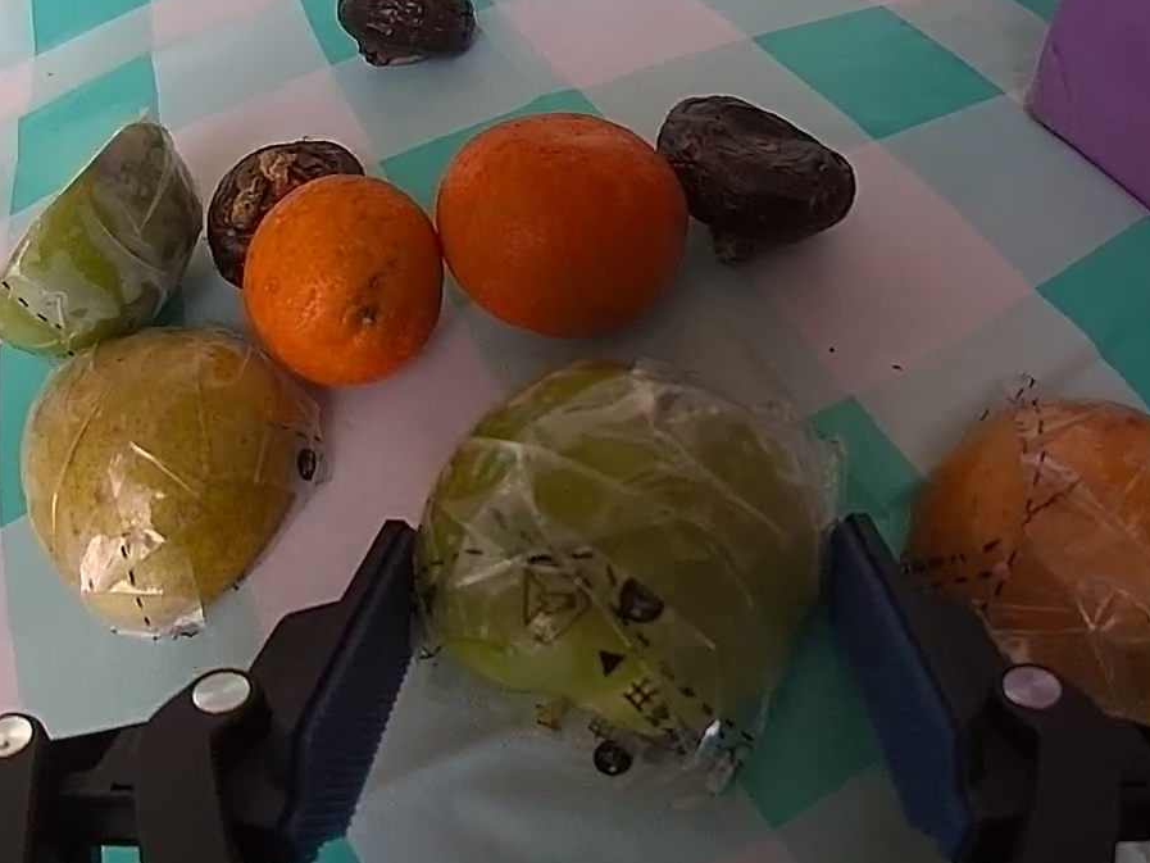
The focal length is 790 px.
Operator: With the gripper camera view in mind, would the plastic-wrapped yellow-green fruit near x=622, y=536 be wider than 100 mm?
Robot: no
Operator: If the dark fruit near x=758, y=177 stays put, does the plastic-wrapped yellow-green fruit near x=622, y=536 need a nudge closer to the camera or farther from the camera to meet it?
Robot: farther
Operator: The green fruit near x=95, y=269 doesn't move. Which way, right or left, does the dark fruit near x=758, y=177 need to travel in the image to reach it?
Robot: left
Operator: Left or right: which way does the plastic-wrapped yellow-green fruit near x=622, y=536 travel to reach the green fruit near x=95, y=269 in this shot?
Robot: left
